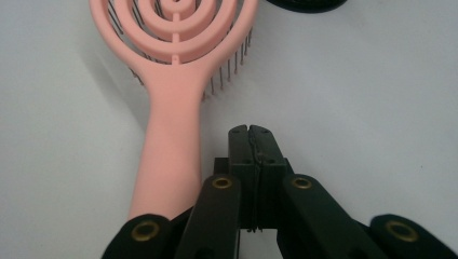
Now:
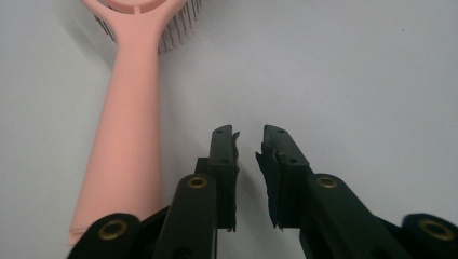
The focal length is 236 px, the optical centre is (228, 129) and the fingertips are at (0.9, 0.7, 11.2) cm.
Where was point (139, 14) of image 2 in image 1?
[179, 64]
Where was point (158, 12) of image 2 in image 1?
[202, 63]
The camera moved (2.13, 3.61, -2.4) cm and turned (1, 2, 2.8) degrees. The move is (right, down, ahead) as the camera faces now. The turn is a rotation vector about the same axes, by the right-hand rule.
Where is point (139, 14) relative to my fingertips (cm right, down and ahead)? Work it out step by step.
Same point in image 1: (179, 64)
Lens distortion: small
Without the rotation = (179, 64) rotated by (-1, -2, -2.8) degrees = (168, 71)
Parallax in y = 71 - 14 = 57 px
Pixels from centre = 71 - 129 = -58 px
Depth = (focal length * move down - pixels from centre * move ahead) / parallax = (236 * 3.61 - (-58) * (-2.4)) / 57 = (851.96 - 139.2) / 57 = 712.76 / 57 = 12.5 cm
Right of the camera = (x - centre x) * depth / focal length = (139 - 228) * 12.5 / 236 = -4.7 cm
Down from the camera = (y - centre y) * depth / focal length = (14 - 129) * 12.5 / 236 = -6.1 cm
From the fingertips = (right, down, depth) - fingertips = (-4.7, -6.1, 12.5) - (0.9, 0.7, 11.2) = (-5.6, -6.8, 1.3) cm
If I closed now, would that point be between the fingertips? no
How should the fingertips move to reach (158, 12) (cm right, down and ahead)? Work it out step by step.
Same point in image 1: (202, 63)
Lens distortion: small
Without the rotation = (202, 63) rotated by (-1, -2, -2.8) degrees = (191, 69)
Parallax in y = 69 - 12 = 57 px
Pixels from centre = 69 - 129 = -60 px
Depth = (focal length * move down - pixels from centre * move ahead) / parallax = (236 * 3.61 - (-60) * (-2.4)) / 57 = (851.96 - 144) / 57 = 707.96 / 57 = 12.4 cm
Right of the camera = (x - centre x) * depth / focal length = (158 - 228) * 12.4 / 236 = -3.7 cm
Down from the camera = (y - centre y) * depth / focal length = (12 - 129) * 12.4 / 236 = -6.1 cm
From the fingertips = (right, down, depth) - fingertips = (-3.7, -6.1, 12.4) - (0.9, 0.7, 11.2) = (-4.6, -6.8, 1.2) cm
If I closed now, would that point be between the fingertips? no
